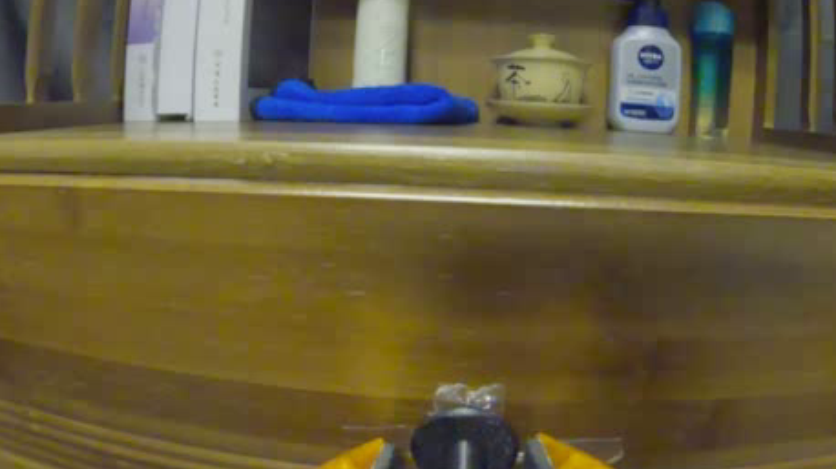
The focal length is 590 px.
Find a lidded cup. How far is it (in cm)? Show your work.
Pixel: (541, 77)
Opposite edges: (493, 77), (587, 81)
Size in the image = √((587 - 493)² + (81 - 77)²) = 94 px
Actual size ≈ 7.4 cm
Distance = focal length × actual size / size in the image = 590 × 7.4 / 94 = 46.4 cm
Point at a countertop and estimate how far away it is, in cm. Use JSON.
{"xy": [471, 165], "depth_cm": 15.7}
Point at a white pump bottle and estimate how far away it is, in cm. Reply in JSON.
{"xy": [382, 10], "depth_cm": 45.4}
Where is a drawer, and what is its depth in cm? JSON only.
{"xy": [453, 320], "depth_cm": 15.2}
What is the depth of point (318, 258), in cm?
14.9
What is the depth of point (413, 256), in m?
0.149
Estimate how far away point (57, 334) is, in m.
0.154
